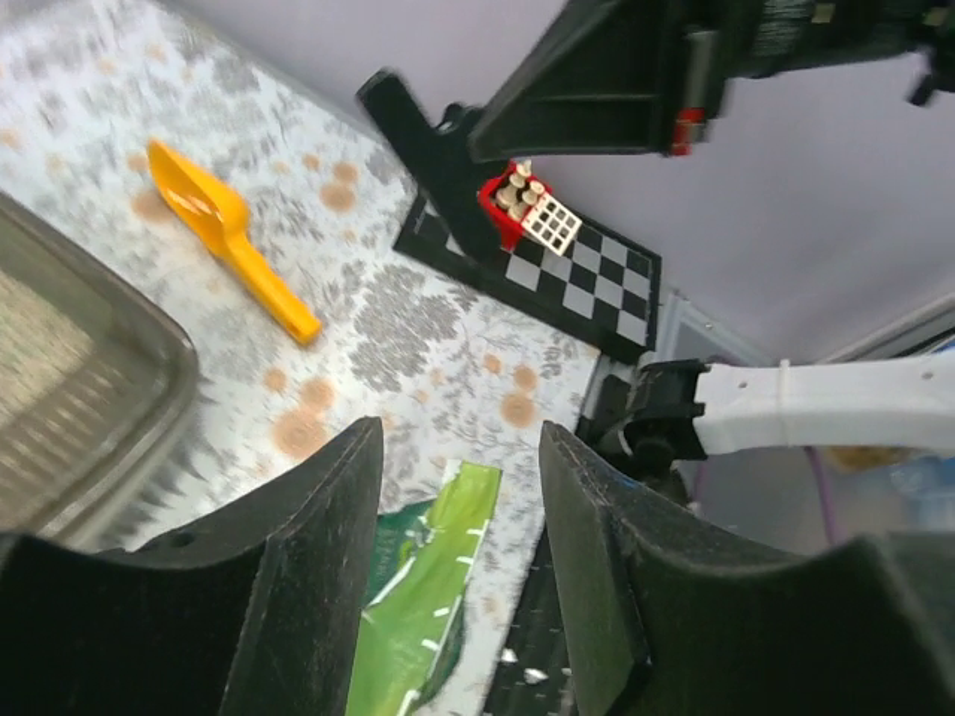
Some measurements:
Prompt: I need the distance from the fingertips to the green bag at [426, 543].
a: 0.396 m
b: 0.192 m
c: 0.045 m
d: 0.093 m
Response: b

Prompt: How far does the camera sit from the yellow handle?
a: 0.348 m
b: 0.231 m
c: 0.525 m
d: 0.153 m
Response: c

